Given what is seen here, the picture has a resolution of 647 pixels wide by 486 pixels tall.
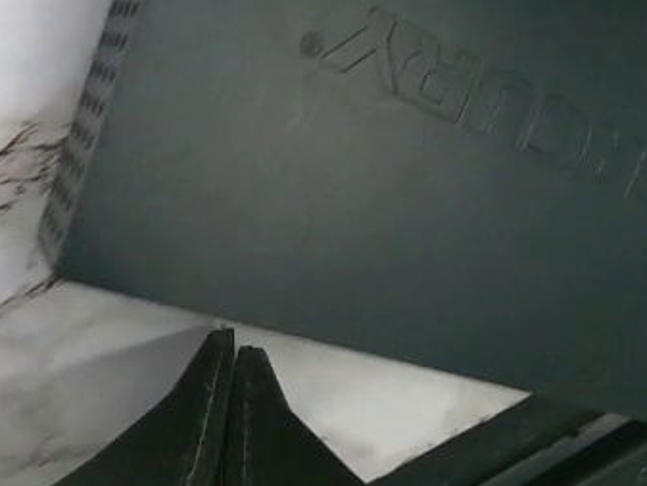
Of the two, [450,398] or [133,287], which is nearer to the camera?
[133,287]

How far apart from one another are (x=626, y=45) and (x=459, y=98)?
35 millimetres

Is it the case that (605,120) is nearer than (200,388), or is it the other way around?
(200,388)

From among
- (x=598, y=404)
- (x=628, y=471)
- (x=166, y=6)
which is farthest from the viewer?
(x=628, y=471)

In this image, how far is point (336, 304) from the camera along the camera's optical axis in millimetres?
127

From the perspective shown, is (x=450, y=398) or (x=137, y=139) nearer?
(x=137, y=139)

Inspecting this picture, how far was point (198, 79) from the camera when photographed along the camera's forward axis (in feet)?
0.350

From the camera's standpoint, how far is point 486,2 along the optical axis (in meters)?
0.122

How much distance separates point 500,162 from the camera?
13.2 centimetres

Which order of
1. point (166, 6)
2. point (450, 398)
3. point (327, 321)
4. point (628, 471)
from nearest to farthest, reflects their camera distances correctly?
point (166, 6) < point (327, 321) < point (450, 398) < point (628, 471)

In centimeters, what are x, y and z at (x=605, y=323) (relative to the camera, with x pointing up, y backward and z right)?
(-1.6, -15.3, 5.6)

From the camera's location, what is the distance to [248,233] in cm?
11.6

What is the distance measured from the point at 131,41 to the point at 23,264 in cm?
4.9

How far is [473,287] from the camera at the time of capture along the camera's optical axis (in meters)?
0.138

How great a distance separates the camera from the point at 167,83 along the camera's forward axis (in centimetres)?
10.5

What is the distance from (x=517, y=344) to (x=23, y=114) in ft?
0.324

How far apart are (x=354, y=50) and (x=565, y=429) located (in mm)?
133

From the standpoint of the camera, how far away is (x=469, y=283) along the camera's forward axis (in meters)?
0.138

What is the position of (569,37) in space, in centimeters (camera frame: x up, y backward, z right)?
(3.5, -13.1, 4.1)

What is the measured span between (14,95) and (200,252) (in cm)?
4.1

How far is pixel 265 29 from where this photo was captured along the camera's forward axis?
0.356ft

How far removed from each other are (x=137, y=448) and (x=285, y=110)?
0.053 metres

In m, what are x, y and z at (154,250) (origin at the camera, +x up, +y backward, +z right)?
(-0.001, -0.111, -0.025)
